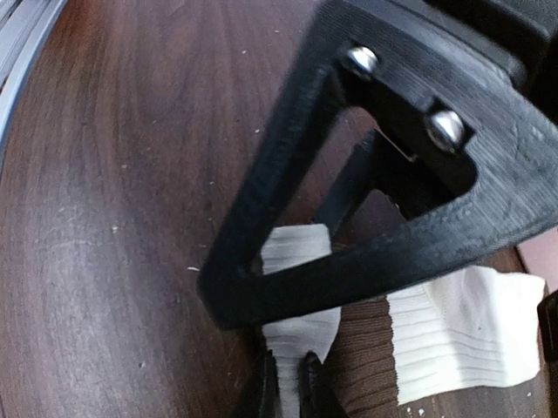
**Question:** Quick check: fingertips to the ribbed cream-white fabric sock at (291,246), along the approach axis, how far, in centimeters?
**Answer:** 2.6 centimeters

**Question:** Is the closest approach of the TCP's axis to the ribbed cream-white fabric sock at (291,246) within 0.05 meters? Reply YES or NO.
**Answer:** YES

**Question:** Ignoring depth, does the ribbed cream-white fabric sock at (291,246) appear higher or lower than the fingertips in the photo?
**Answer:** higher

